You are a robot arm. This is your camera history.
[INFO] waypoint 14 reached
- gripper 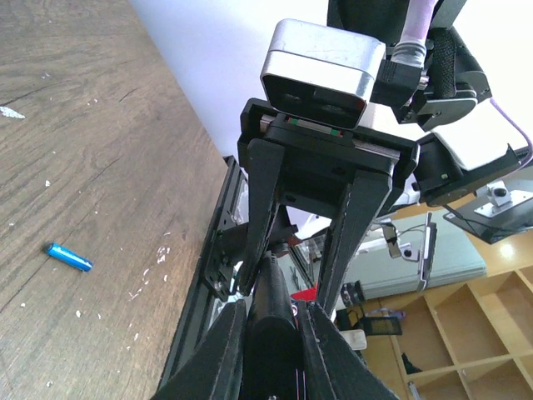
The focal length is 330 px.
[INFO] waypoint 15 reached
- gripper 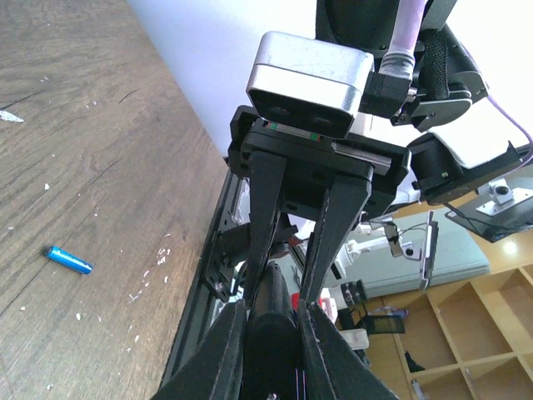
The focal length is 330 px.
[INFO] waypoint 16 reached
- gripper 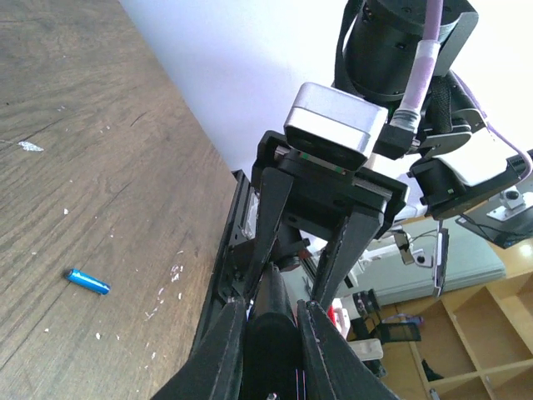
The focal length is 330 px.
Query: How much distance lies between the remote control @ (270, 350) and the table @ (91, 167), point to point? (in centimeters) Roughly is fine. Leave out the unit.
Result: 39
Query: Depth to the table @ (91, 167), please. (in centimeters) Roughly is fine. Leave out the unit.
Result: 39
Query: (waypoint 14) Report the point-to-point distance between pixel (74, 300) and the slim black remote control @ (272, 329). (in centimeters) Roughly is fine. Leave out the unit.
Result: 29
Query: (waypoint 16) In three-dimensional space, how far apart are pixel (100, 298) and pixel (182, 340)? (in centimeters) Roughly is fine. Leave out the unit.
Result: 13
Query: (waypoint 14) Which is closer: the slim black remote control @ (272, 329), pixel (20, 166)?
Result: slim black remote control @ (272, 329)
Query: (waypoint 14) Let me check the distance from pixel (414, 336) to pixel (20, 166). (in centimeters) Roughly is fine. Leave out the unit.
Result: 392
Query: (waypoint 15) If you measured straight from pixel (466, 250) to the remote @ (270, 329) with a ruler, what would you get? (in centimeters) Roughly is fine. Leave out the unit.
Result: 404
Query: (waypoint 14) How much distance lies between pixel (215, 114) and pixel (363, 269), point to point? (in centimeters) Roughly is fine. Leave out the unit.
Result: 320
